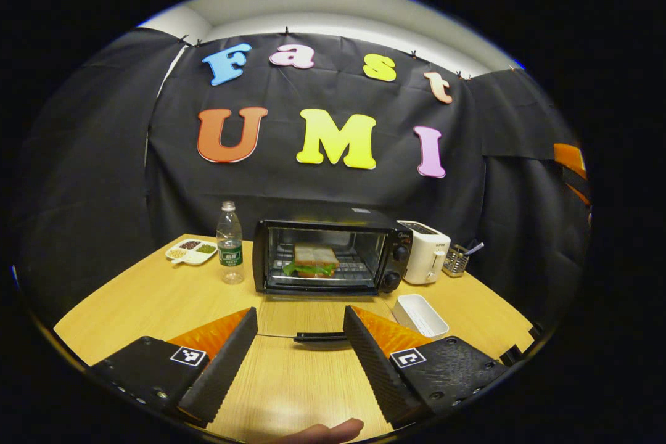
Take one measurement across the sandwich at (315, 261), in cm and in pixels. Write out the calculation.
Real size ≈ 9.9 cm
Endpoints: (294, 259), (339, 264)
Size in pixels = √((339 − 294)² + (264 − 259)²) = 45 px
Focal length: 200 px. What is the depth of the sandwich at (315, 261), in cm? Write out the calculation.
Distance = focal length × real size / size in pixels = 200 × 9.9 / 45 = 44.0 cm
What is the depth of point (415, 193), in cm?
77.2
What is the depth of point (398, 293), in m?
0.42
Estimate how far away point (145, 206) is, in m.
0.66
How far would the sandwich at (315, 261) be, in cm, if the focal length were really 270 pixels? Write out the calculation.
Distance = focal length × real size / size in pixels = 270 × 9.9 / 45 = 59.4 cm
